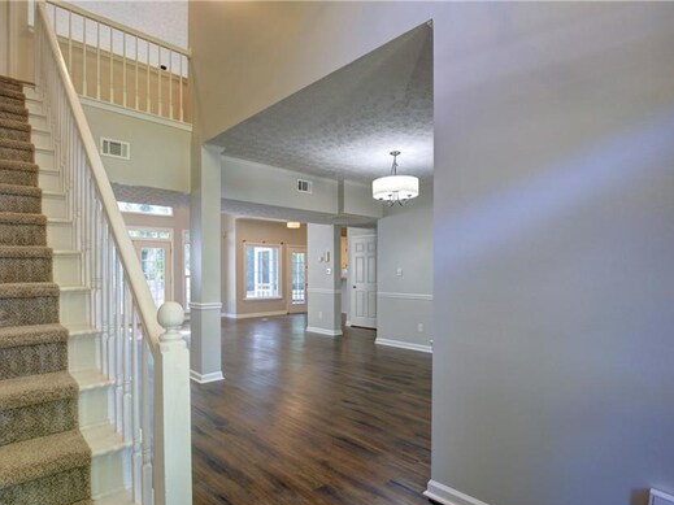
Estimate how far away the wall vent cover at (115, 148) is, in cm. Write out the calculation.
Opposite edges: (100, 146), (130, 151)
Actual size: about 29.9 cm
Apparent size = sqrt((130 - 100)^2 + (151 - 146)^2) = 30 px
Focal length: about 380 px
Depth = focal length * actual size / apparent size = 380 * 29.9 / 30 = 378.7 cm
